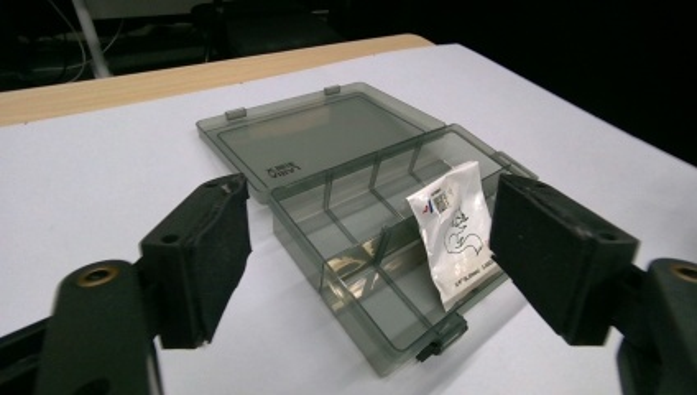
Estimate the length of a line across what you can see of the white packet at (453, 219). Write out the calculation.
Actual span ~ 7.9 cm
Edge pixels: (440, 176), (475, 286)
Apparent span = sqrt((475 - 440)**2 + (286 - 176)**2) = 115 px
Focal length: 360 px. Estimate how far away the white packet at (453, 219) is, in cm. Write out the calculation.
Depth = focal length * actual span / apparent span = 360 * 7.9 / 115 = 24.7 cm
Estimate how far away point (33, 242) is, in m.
0.224
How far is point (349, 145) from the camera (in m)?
0.346
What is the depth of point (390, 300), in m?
0.237
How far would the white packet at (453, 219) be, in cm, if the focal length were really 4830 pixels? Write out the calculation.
Depth = focal length * actual span / apparent span = 4830 * 7.9 / 115 = 331.8 cm
